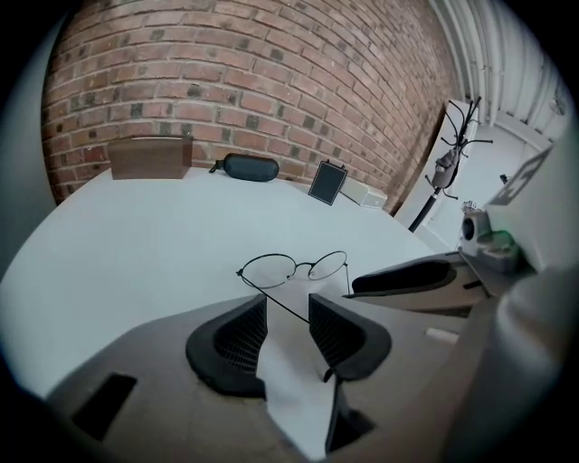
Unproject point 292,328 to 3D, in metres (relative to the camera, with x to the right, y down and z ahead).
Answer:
(0.003, 0.101, 0.119)

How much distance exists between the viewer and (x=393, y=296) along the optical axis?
0.073 meters

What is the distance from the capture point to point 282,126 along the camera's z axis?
39.7 cm

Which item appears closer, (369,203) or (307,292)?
(307,292)

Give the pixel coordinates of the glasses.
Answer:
(294, 269)

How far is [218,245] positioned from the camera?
0.170m

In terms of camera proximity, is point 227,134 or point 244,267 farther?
point 227,134

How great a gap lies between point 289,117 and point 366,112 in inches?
15.14

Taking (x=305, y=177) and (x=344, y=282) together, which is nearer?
(x=344, y=282)

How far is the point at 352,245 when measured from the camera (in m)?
0.277

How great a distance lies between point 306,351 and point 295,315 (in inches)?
1.51

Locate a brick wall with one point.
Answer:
(254,82)

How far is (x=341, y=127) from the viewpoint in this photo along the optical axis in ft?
1.538

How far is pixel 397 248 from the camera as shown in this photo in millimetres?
348

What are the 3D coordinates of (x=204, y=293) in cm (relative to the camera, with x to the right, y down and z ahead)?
(-8.6, 6.6, 11.7)

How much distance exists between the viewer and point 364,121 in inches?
18.91

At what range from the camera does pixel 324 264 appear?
0.206 meters

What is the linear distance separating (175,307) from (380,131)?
930mm

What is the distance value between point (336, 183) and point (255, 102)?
351 mm
